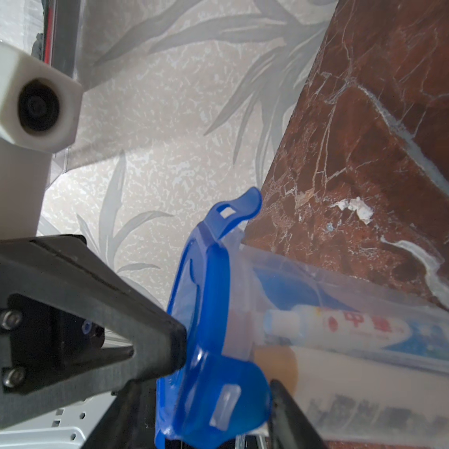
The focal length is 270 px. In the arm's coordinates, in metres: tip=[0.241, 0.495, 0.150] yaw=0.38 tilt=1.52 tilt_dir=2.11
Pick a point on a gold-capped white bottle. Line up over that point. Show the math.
Gold-capped white bottle: pixel (363, 393)
Going straight down, the gripper lands at: (328, 413)
Offset right in the picture ≈ 0.009 m
Offset up in the picture ≈ 0.005 m
Picture right, in the arm's axes = (cos(yaw), sin(yaw)) = (cos(0.38), sin(0.38)) = (0.929, 0.371)
Picture up, in the arm's axes = (-sin(yaw), cos(yaw)) = (-0.371, 0.929)
Move = offset right × picture right + offset up × picture up = 0.009 × (0.929, 0.371) + 0.005 × (-0.371, 0.929) = (0.007, 0.008) m
Goal = tip + move = (0.241, 0.495) + (0.007, 0.008) = (0.248, 0.503) m
Length of the move = √(0.007² + 0.008²) = 0.011 m
Already lined up (within 0.02 m)? 0.011 < 0.02, so yes
